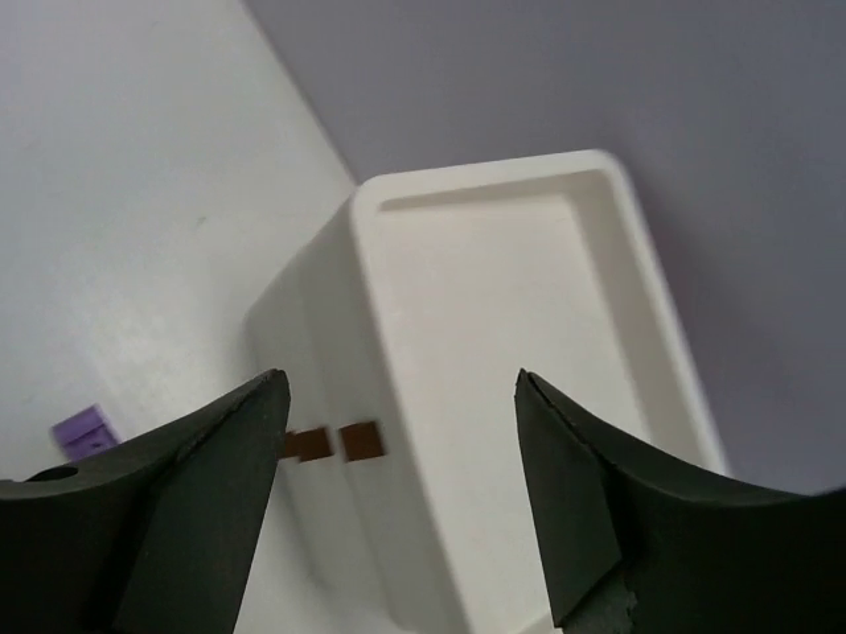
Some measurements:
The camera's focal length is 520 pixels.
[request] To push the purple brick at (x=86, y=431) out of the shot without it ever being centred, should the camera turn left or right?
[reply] right
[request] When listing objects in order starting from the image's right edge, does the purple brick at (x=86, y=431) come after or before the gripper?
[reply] after
